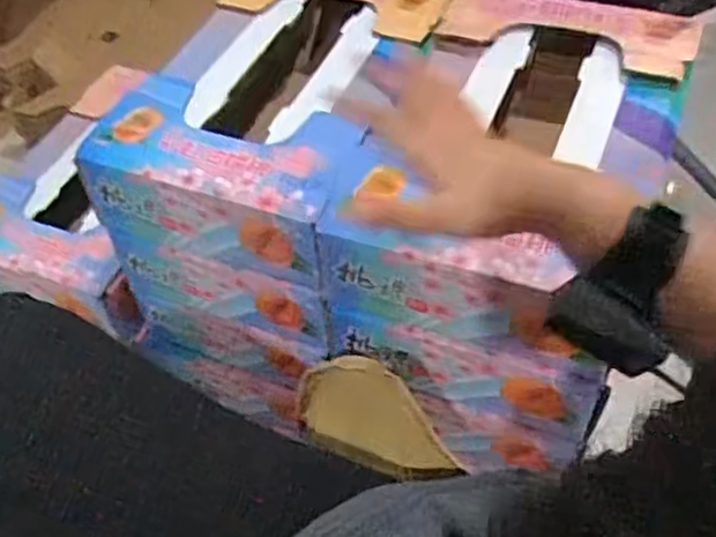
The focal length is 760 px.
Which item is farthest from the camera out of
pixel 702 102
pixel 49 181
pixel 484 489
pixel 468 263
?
pixel 702 102

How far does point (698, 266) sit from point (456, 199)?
0.469ft

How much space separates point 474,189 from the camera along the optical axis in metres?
0.477

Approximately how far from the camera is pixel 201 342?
0.876 meters

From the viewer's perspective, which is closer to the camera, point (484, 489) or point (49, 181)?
point (484, 489)

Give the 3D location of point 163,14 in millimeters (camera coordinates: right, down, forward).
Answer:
(-442, -574, 1745)

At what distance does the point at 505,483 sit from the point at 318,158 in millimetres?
347

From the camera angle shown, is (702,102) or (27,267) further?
(702,102)

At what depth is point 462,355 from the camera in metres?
0.668

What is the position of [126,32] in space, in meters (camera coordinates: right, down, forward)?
(-0.521, -0.528, 1.726)

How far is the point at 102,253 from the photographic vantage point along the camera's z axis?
34.29 inches

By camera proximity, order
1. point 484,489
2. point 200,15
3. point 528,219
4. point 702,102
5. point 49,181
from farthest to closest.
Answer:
1. point 200,15
2. point 702,102
3. point 49,181
4. point 528,219
5. point 484,489

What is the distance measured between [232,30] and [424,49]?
0.226 metres

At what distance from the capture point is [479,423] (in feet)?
2.419

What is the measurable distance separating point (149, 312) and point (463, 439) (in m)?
0.380

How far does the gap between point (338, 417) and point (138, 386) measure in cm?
14.1

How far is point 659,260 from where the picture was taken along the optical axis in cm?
43.8

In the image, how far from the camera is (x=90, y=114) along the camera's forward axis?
1.086 meters

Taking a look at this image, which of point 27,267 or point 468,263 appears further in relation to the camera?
point 27,267

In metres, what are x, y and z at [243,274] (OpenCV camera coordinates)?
(-0.111, 0.006, 0.736)

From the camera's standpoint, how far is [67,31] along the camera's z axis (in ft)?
5.610

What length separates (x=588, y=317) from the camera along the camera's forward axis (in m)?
0.450

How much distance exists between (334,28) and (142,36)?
1.011m
